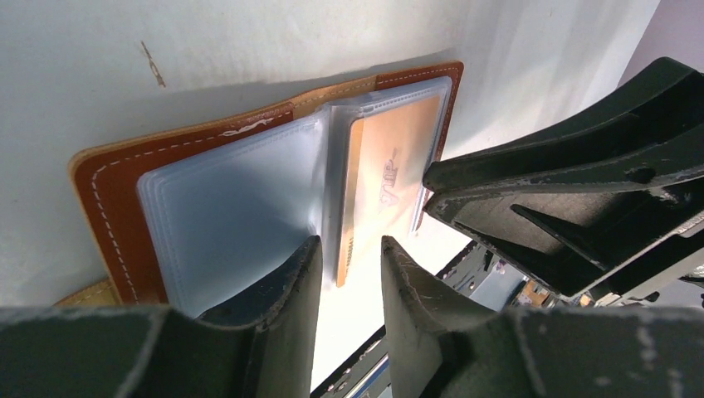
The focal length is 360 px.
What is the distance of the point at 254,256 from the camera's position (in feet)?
0.424

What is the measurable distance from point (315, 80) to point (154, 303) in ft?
0.282

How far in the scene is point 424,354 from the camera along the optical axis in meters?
0.056

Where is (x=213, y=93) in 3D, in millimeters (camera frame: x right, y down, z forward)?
(-38, -29, 96)

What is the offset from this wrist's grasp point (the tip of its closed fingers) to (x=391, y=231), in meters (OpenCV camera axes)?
(0.023, 0.000, 0.055)

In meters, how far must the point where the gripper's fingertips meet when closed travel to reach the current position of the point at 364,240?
0.035

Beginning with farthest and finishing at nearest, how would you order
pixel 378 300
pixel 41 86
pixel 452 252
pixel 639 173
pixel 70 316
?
1. pixel 452 252
2. pixel 378 300
3. pixel 639 173
4. pixel 41 86
5. pixel 70 316

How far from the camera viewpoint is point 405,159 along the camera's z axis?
6.65 inches

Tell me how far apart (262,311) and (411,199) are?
0.460 ft

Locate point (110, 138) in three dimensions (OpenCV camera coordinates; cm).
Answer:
(-5.7, -1.5, 8.3)

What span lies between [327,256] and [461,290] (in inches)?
11.15

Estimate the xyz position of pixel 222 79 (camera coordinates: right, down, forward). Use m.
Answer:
(-0.035, -0.033, 0.095)

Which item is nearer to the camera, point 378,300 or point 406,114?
point 406,114

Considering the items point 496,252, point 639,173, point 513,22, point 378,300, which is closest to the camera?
point 639,173

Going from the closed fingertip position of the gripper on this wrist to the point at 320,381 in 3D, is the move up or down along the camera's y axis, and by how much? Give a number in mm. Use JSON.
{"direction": "down", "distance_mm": 112}

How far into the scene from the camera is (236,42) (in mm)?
93

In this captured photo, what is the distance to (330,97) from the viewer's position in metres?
0.125

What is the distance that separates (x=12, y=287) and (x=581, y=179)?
18.5 centimetres

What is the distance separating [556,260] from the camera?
17.6cm

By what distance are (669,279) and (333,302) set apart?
160 mm

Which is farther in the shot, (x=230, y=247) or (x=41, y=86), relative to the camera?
(x=230, y=247)

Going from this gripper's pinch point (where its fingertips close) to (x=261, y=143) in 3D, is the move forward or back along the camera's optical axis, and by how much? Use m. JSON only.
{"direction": "back", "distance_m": 0.040}

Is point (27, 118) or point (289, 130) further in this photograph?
point (289, 130)

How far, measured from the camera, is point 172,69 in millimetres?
85

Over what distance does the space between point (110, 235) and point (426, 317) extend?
8.0 cm

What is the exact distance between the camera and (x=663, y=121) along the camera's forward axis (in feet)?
0.522

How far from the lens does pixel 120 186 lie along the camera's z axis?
8.6 cm
